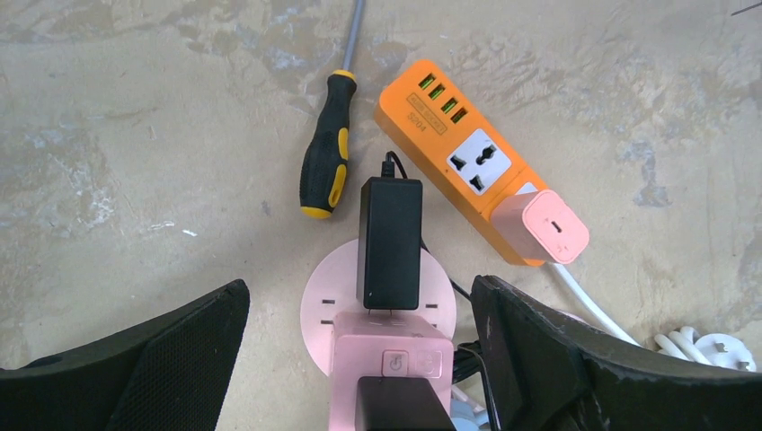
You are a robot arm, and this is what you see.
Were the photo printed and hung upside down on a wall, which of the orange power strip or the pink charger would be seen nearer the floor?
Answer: the orange power strip
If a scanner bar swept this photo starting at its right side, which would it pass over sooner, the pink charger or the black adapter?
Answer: the pink charger
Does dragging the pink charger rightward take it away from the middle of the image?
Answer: yes
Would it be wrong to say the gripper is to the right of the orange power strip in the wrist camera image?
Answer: yes
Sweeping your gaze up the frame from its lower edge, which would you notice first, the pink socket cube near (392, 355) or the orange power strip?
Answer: the pink socket cube
